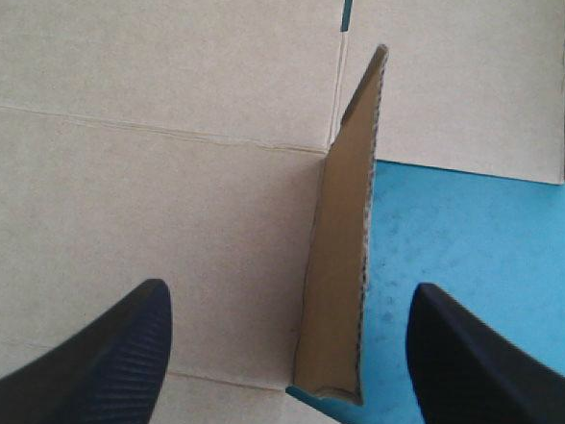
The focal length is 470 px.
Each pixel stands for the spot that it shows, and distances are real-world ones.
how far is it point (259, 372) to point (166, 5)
17.7 cm
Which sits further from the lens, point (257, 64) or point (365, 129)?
point (257, 64)
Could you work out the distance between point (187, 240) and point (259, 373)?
6.3 cm
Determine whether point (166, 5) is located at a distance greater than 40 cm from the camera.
nope
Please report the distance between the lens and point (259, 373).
19.5 cm
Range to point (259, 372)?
19.6 cm
